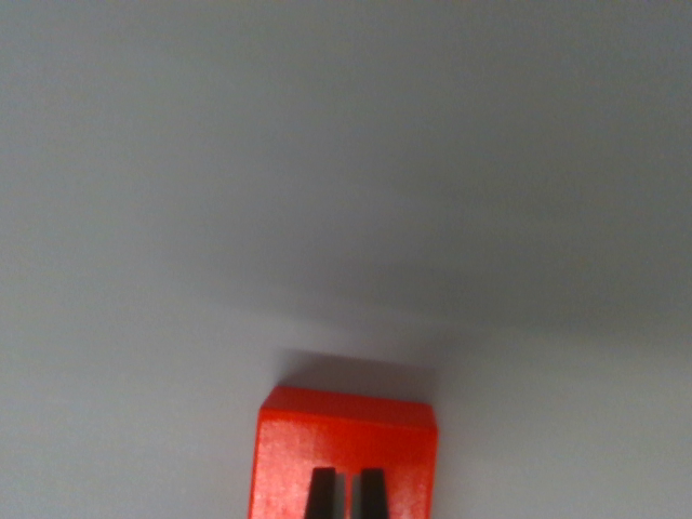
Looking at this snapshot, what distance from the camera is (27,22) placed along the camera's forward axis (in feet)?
0.581

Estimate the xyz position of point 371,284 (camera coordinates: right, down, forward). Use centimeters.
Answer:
(0.6, 0.5, 17.8)

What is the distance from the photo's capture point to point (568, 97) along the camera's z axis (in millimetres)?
171

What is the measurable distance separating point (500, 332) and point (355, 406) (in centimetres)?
4.3

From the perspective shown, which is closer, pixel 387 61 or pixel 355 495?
pixel 355 495

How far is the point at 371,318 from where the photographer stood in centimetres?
17.9

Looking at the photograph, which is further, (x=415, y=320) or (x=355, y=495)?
(x=415, y=320)

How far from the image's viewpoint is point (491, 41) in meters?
0.170

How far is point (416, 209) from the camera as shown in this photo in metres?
0.175

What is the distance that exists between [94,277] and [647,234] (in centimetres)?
14.8

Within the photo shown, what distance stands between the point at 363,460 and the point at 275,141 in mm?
85

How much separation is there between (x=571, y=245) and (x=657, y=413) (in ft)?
0.165

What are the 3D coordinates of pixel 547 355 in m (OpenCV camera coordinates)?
(0.053, 0.024, 0.177)

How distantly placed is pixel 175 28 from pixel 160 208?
1.86 inches

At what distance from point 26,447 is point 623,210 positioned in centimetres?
17.5

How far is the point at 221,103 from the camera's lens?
0.176 metres

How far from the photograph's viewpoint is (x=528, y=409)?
0.178 meters

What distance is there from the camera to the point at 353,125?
0.572ft

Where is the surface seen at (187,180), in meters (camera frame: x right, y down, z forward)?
(-0.044, -0.023, 0.178)

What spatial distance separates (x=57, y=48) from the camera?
0.177 m
